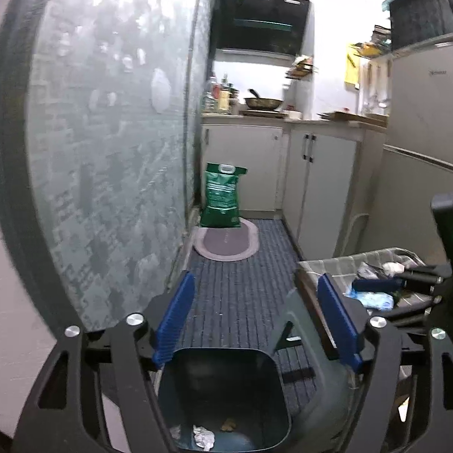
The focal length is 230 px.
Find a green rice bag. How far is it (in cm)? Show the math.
Location: (220, 212)
Edges: (220, 227), (226, 165)
Size in the image = sqrt((226 - 220)^2 + (227 - 165)^2) = 62 px
True size ≈ 41.5 cm
Distance = focal length * true size / size in the image = 230 * 41.5 / 62 = 154.0 cm
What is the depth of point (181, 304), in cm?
9.7
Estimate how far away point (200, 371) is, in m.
0.408
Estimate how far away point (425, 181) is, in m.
0.423
